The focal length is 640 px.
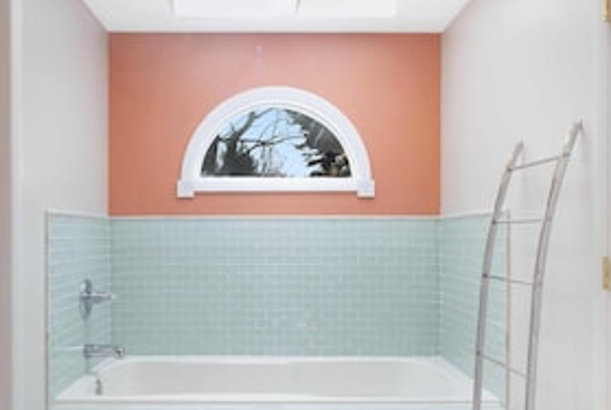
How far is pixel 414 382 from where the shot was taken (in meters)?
3.32

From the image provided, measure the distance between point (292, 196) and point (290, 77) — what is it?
66 centimetres

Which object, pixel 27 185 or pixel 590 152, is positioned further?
pixel 27 185

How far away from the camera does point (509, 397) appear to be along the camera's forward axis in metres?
2.55

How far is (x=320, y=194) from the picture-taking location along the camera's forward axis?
11.8 feet

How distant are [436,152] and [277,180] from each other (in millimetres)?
923

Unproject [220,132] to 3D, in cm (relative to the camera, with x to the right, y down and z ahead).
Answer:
(-49, -40, 359)

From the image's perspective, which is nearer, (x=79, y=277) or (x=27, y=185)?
(x=27, y=185)

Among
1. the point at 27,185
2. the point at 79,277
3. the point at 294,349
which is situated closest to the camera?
the point at 27,185

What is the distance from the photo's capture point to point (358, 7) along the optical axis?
3.30 metres

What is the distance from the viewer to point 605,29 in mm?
1881

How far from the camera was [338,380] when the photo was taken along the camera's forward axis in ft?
11.2

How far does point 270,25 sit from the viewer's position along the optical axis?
3.45 meters

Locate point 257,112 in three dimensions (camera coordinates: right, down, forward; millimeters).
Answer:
(-281, -514, 3624)

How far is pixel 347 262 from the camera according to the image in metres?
3.56

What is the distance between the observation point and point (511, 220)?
2.55 metres

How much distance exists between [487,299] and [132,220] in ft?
6.33

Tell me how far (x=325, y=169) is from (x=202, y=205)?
72 cm

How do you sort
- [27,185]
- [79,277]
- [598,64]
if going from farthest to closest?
[79,277]
[27,185]
[598,64]

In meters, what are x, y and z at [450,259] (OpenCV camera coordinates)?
(0.76, 0.30, 3.39)

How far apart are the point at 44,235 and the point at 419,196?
2055 millimetres

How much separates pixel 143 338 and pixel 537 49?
7.92ft

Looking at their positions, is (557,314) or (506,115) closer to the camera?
(557,314)
